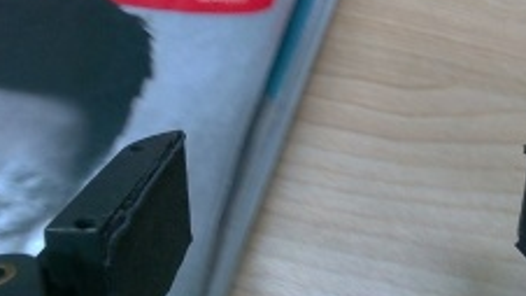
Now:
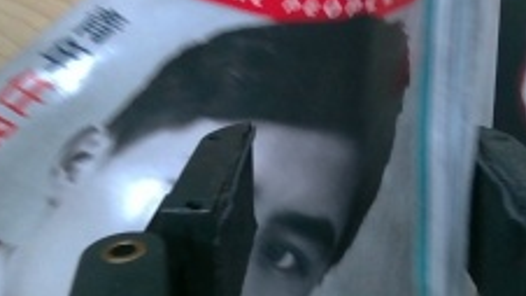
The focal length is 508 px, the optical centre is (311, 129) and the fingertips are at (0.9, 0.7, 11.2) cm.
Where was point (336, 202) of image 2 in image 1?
[60, 165]
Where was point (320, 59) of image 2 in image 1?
[46, 26]
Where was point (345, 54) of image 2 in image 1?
[74, 24]
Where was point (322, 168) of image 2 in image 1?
[43, 130]
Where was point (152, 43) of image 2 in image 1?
out of view
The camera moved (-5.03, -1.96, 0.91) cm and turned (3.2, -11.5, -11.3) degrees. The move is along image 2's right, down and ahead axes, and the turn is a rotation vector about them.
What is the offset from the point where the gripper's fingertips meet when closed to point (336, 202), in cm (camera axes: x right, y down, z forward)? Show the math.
In image 1: (60, 165)
Lens distortion: small
Corrected for the turn = (60, 165) rotated by (-3.2, 11.5, 11.3) degrees = (171, 153)
Shift in x = 171 - 336 = -165 px
Pixels from centre = 171 - 311 = -140 px
Depth = (focal length * move right - pixels from centre * move ahead) / shift = (508 * (-5.03) - (-140) * 0.91) / (-165) = (-2555.24 - (-127.4)) / (-165) = -2427.84 / (-165) = 14.7 cm
Right of the camera = (x - centre x) * depth / focal length = (336 - 311) * 14.7 / 508 = 0.7 cm
Down from the camera = (y - centre y) * depth / focal length = (202 - 129) * 14.7 / 508 = 2.1 cm
From the fingertips = (right, down, depth) - fingertips = (0.7, 2.1, 14.7) - (0.9, 0.7, 11.2) = (-0.2, 1.4, 3.5) cm
If I closed now, would that point be between the fingertips? no
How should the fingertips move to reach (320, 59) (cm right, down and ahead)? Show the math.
In image 1: (46, 26)
Lens distortion: small
Corrected for the turn = (46, 26) rotated by (-3.2, 11.5, 11.3) degrees = (186, 26)
Shift in x = 186 - 320 = -134 px
Pixels from centre = 186 - 311 = -125 px
Depth = (focal length * move right - pixels from centre * move ahead) / shift = (508 * (-5.03) - (-125) * 0.91) / (-134) = (-2555.24 - (-113.75)) / (-134) = -2441.49 / (-134) = 18.2 cm
Right of the camera = (x - centre x) * depth / focal length = (320 - 311) * 18.2 / 508 = 0.3 cm
Down from the camera = (y - centre y) * depth / focal length = (59 - 129) * 18.2 / 508 = -2.5 cm
From the fingertips = (right, down, depth) - fingertips = (0.3, -2.5, 18.2) - (0.9, 0.7, 11.2) = (-0.6, -3.2, 7.0) cm
If I closed now, would that point be between the fingertips? no
